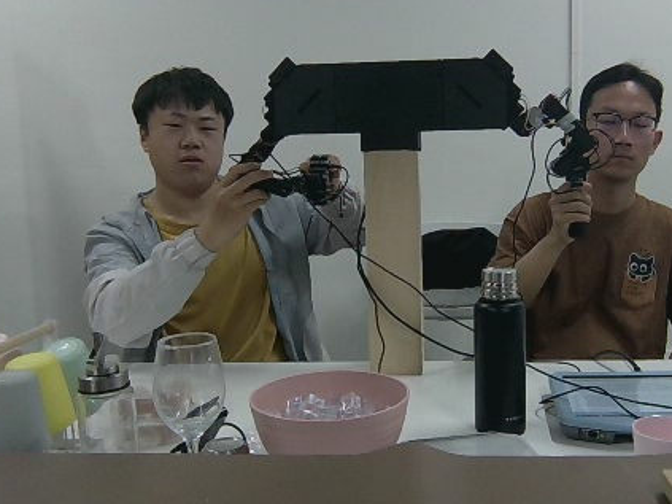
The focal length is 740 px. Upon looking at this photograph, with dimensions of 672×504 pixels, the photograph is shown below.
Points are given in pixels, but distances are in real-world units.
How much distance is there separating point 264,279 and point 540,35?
1.448 m

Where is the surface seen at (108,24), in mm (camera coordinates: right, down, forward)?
(-777, -781, 2584)

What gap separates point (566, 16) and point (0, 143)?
2002mm

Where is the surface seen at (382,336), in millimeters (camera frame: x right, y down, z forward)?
(80, 146, 1279)

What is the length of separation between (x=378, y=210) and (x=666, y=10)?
165.9 centimetres

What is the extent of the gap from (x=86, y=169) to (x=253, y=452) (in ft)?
6.410

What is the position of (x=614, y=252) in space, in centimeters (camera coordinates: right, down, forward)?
(62.1, 0.0, 161.5)

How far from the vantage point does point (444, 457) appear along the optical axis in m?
0.677

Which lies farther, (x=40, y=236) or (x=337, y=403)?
(x=40, y=236)

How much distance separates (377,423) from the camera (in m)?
0.825

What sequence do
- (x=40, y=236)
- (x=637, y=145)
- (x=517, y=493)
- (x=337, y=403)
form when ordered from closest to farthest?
1. (x=517, y=493)
2. (x=337, y=403)
3. (x=637, y=145)
4. (x=40, y=236)

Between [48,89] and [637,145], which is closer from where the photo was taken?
[637,145]

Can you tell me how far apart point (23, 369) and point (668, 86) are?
7.281 ft

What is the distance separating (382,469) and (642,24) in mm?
2185

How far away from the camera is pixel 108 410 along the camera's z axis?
0.784 metres

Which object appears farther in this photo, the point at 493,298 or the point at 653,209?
the point at 653,209

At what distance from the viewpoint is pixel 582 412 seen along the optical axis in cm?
98.4

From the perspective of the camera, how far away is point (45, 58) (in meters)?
2.621

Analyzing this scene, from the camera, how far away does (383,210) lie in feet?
4.148

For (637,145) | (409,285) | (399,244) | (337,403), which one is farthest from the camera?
(637,145)

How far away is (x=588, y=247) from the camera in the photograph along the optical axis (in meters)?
1.624

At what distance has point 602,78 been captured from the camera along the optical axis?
61.83 inches

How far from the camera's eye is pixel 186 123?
4.790 ft
